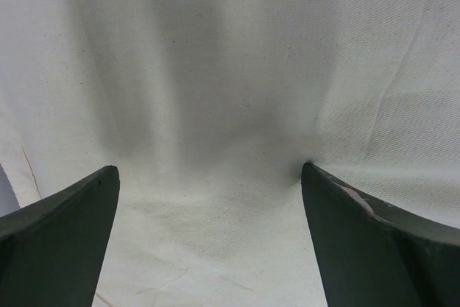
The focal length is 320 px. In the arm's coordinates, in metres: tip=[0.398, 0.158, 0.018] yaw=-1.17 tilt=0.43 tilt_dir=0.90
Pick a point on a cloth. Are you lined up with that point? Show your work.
Cloth: at (199, 69)
Spot straight below the gripper: (210, 167)
Offset right in the picture ≈ -0.004 m
Offset up in the picture ≈ 0.049 m
Picture right, in the arm's axes = (cos(yaw), sin(yaw)) = (cos(-1.17), sin(-1.17)) = (0.390, -0.921)
Picture up, in the arm's axes = (-sin(yaw), cos(yaw)) = (0.921, 0.390)
Move = offset right × picture right + offset up × picture up = -0.004 × (0.390, -0.921) + 0.049 × (0.921, 0.390) = (0.044, 0.023) m
Target = tip + move = (0.398, 0.158) + (0.044, 0.023) = (0.442, 0.181) m
Length of the move = √(0.044² + 0.023²) = 0.050 m
Lined up (within 0.02 m)? 0.050 ≥ 0.02, so no
